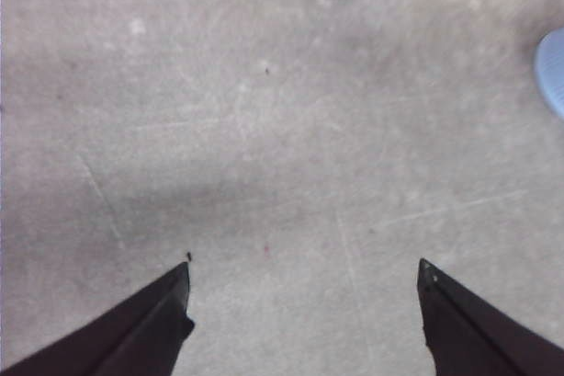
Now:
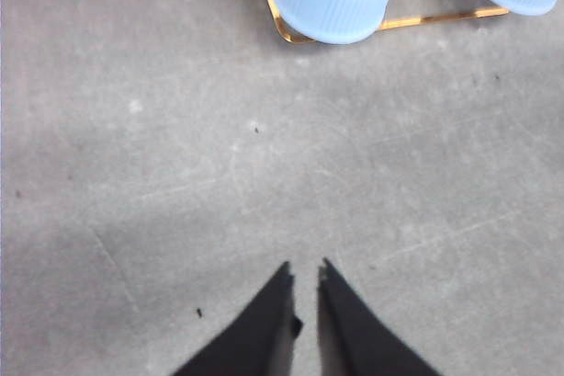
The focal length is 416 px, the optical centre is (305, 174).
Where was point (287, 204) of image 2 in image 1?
[291, 155]
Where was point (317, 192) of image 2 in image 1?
[324, 147]
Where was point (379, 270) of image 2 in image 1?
[378, 235]
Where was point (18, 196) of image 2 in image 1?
[1, 110]
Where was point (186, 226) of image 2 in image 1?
[183, 165]
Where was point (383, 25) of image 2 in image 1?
out of view
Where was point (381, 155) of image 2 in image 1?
[395, 116]
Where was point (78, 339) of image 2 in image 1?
[58, 270]
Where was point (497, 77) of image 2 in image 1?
[526, 48]
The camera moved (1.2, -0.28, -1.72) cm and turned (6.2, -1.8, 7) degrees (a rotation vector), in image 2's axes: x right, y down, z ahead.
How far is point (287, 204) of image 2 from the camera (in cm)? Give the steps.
Match in image 1: (291, 155)
Lens distortion: small
With the camera's turn undone = (291, 155) rotated by (-6.2, 1.8, -7) degrees = (305, 201)
Parallax in x = 305 - 287 = 18 px
Pixels from centre = 305 - 305 = 0 px
Depth = (focal length * move right - pixels from centre * move ahead) / parallax = (416 * 1.2 - 0 * (-1.72)) / 18 = (499.2 - 0) / 18 = 499.2 / 18 = 27.7 cm
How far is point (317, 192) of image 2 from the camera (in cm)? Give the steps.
Match in image 1: (324, 147)
Lens distortion: small
With the camera's turn undone = (324, 147) rotated by (-6.2, 1.8, -7) degrees = (336, 189)
Parallax in x = 336 - 317 = 19 px
Pixels from centre = 336 - 305 = 31 px
Depth = (focal length * move right - pixels from centre * move ahead) / parallax = (416 * 1.2 - 31 * (-1.72)) / 19 = (499.2 - (-53.32)) / 19 = 552.52 / 19 = 29.1 cm
